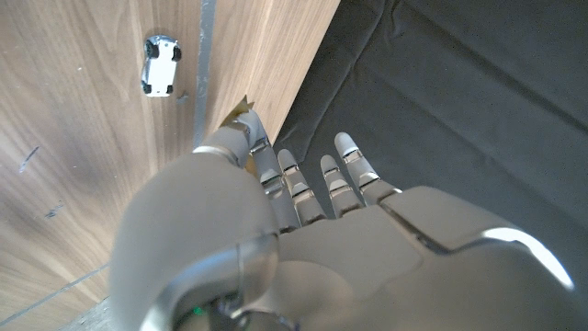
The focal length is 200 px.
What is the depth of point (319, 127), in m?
0.525
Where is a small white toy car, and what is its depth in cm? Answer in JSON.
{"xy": [162, 46], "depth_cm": 21.8}
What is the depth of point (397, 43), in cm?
34.7
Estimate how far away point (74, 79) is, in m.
0.204
